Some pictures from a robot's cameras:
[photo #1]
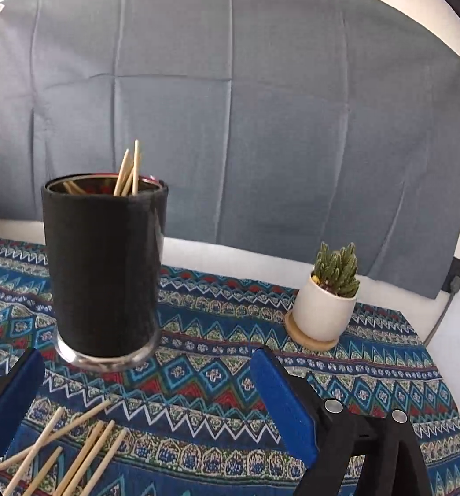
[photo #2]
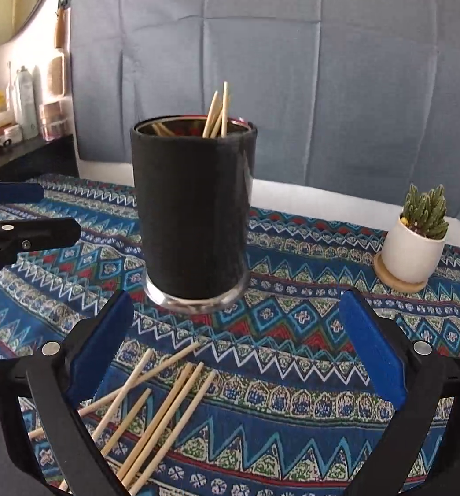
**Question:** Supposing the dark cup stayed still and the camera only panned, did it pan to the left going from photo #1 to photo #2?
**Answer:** Yes

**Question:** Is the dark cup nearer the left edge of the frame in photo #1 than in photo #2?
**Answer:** Yes

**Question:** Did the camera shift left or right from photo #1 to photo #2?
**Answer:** Left

